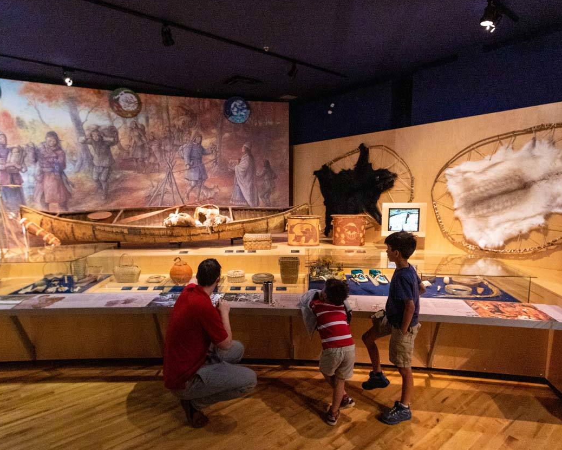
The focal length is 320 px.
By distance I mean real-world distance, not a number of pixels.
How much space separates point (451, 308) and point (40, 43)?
665 centimetres

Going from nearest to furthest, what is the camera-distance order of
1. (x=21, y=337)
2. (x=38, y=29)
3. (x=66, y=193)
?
(x=21, y=337) < (x=38, y=29) < (x=66, y=193)

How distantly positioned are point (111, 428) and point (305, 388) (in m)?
1.81

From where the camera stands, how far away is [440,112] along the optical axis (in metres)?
5.85

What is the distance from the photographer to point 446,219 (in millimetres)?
5547

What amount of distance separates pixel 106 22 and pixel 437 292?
5.42m

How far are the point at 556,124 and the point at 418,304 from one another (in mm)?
3673

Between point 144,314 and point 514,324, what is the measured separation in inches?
149

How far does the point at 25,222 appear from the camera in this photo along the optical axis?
5.12 metres

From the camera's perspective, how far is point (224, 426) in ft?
8.97

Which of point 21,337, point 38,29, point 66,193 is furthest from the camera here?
point 66,193

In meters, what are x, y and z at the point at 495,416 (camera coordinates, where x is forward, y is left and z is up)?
(2.93, -1.92, -1.71)

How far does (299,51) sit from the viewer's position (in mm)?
5437

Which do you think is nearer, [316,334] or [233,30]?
[316,334]

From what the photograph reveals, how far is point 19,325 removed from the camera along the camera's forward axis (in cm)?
362

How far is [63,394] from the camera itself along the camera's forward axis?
3.18m

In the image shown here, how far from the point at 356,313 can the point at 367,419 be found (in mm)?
905

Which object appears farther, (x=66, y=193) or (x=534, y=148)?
(x=66, y=193)

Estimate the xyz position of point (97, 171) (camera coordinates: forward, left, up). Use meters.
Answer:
(6.48, 3.74, 1.09)

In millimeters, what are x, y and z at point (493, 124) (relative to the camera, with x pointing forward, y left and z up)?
(4994, -3215, 1524)

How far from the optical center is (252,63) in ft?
19.3

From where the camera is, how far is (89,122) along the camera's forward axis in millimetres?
6357

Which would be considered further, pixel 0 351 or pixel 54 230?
pixel 54 230
